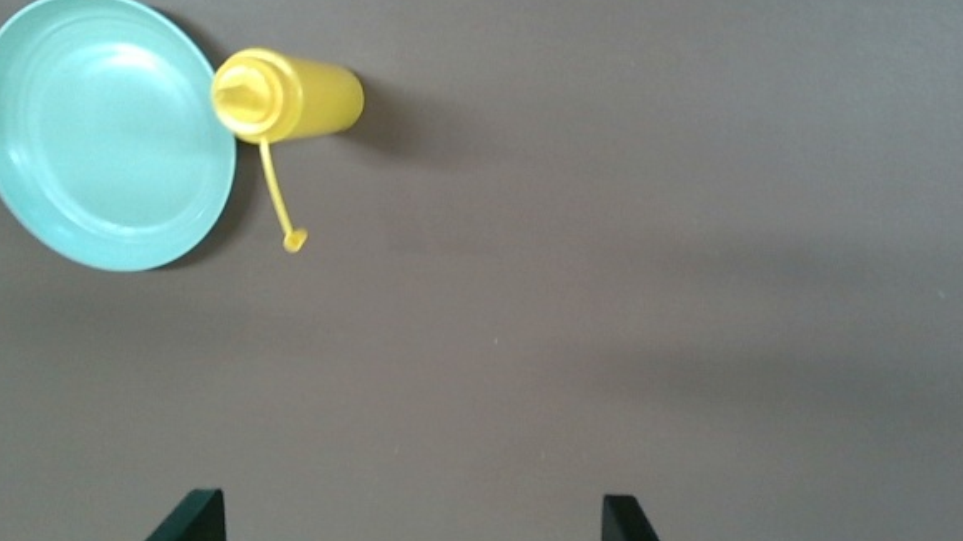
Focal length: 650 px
**Question:** Align with the bottle: left or right? Answer in JSON.
**Answer:** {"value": "left"}

**Question:** how much further forward from the jaw tips to the plate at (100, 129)
I need it in inches. Answer in JSON.
**Answer:** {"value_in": 13.3}

**Question:** Find the gripper displacement, left-right and up-down in the camera view, that aligns it with the plate. I need it in inches. Answer in JSON. Count right and up as positive.
**Answer:** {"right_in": -10.2, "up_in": 5.2}

**Question:** What forward advance puts the fingertips level with the bottle? I need it in inches. Answer in JSON.
**Answer:** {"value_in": 7.2}

